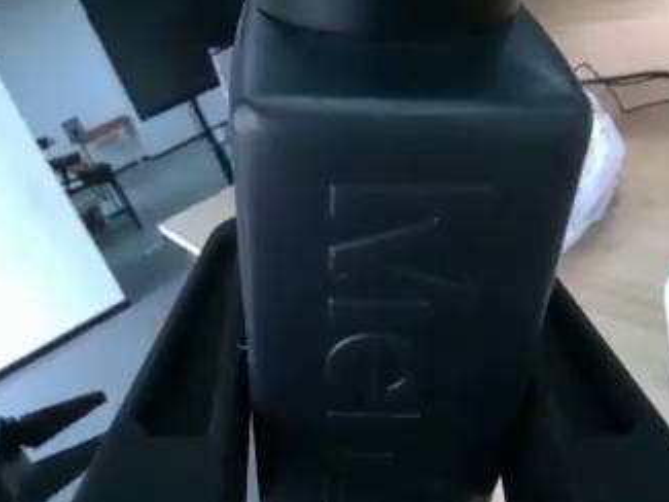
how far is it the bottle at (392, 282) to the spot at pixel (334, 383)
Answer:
17 mm.
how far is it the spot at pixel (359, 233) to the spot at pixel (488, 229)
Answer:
13 mm.
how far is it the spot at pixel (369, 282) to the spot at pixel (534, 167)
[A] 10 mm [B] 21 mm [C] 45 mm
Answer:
B
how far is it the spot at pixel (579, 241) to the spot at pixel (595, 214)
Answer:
24 mm.
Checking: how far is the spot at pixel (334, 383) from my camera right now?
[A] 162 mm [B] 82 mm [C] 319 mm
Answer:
B
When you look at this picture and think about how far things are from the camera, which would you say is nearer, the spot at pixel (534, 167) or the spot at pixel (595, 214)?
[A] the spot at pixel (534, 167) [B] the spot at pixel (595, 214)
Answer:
A
